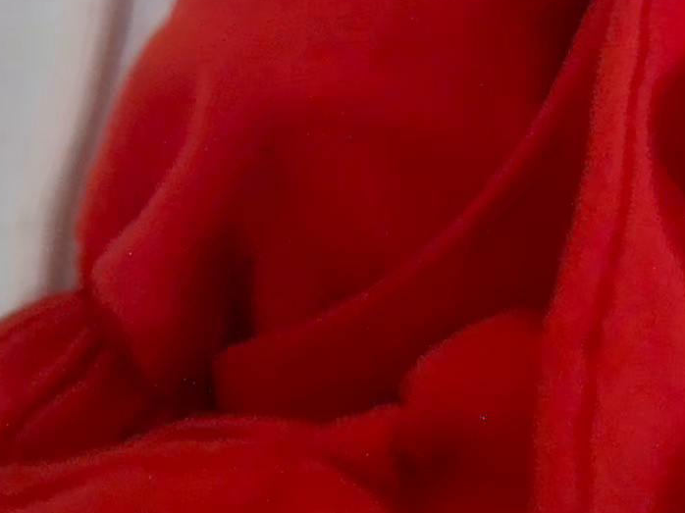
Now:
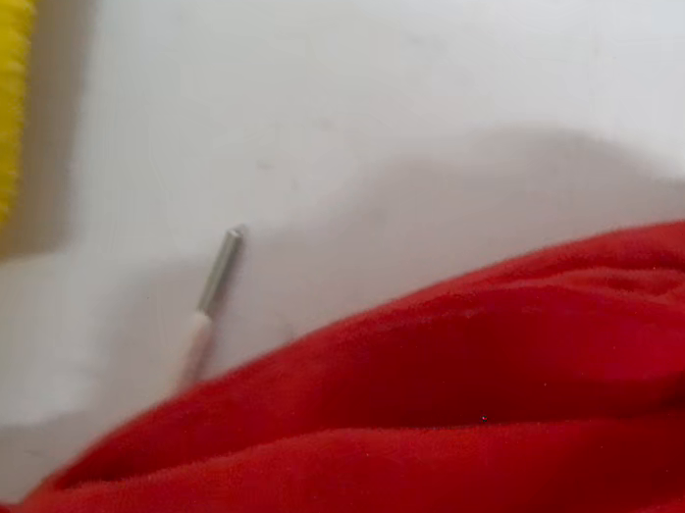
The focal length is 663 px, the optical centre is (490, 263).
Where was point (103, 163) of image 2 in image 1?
out of view
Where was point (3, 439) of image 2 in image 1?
out of view
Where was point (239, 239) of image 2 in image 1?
out of view
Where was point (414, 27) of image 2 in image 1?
out of view
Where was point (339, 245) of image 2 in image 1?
out of view
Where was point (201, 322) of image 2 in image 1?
out of view
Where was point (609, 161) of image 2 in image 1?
out of view
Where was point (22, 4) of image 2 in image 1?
out of view
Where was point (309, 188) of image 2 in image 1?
out of view
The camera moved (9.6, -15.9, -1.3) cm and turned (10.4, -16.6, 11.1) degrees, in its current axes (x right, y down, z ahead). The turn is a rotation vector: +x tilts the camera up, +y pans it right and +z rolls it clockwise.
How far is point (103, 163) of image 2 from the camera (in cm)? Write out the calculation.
Match in image 1: out of view, so can't triangulate
Depth by eye ≈ 14.1 cm
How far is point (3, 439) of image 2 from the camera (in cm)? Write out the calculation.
Match in image 1: out of view, so can't triangulate
Depth by eye ≈ 13.1 cm
